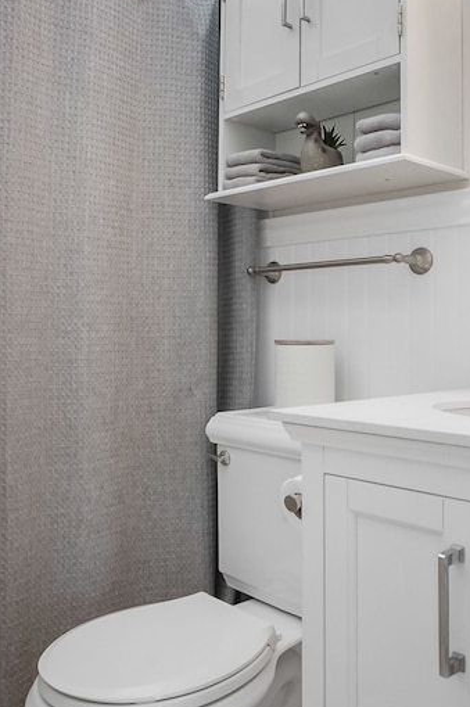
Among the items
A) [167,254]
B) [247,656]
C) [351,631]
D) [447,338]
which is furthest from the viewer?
[167,254]

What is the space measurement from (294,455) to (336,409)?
519 millimetres

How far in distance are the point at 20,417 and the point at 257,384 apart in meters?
0.67

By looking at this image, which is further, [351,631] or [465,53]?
[465,53]

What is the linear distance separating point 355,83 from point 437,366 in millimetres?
660

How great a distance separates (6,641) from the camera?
1.66m

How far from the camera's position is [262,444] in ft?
5.55

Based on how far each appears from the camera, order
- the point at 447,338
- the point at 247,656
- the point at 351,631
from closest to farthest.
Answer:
1. the point at 351,631
2. the point at 247,656
3. the point at 447,338

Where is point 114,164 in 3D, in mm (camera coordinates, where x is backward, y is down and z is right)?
(-1805, -475, -298)

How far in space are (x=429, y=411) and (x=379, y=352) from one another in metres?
0.63

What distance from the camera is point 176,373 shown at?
191 centimetres

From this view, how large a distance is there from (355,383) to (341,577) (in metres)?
0.79

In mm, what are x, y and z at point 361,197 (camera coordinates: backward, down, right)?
(-1760, -390, 315)

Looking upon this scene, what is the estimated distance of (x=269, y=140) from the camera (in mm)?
1978

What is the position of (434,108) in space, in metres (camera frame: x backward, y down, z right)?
(-1.45, -0.51, 0.42)

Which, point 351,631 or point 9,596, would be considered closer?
point 351,631

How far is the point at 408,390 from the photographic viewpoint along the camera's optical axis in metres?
1.66

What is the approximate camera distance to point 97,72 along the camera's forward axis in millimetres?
1768

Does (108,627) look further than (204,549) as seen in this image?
No

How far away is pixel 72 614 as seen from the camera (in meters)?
1.76

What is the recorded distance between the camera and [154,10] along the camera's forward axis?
186 centimetres

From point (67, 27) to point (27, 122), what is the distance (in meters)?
0.27

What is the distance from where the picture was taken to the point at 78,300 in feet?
5.75
